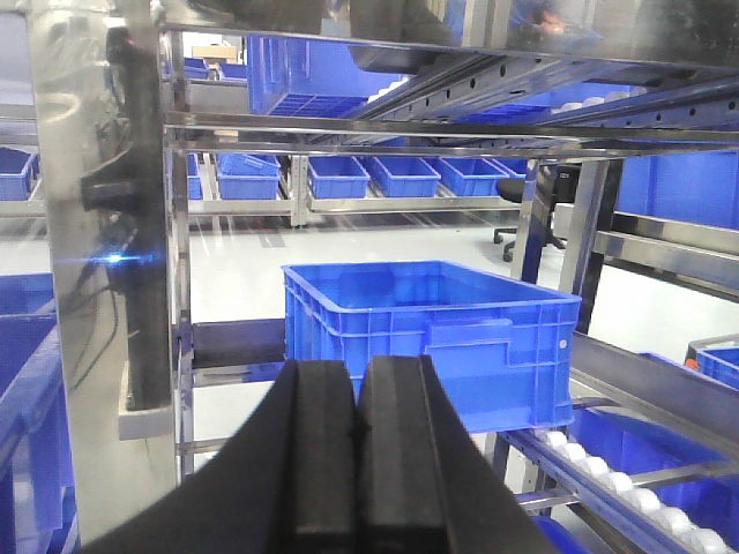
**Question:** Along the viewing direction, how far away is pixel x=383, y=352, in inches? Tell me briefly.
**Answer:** From the viewpoint of this photo, pixel x=383, y=352 is 25.7 inches away.

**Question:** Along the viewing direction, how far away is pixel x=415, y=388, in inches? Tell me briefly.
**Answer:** From the viewpoint of this photo, pixel x=415, y=388 is 4.0 inches away.

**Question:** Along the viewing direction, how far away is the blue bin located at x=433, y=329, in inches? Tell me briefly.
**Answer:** From the viewpoint of this photo, the blue bin located at x=433, y=329 is 25.6 inches away.

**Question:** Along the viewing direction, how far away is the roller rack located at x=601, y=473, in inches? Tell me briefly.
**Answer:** From the viewpoint of this photo, the roller rack located at x=601, y=473 is 24.9 inches away.

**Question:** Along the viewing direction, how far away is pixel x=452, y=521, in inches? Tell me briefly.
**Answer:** From the viewpoint of this photo, pixel x=452, y=521 is 2.8 inches away.

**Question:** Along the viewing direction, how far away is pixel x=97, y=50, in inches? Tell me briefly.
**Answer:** From the viewpoint of this photo, pixel x=97, y=50 is 7.4 inches away.

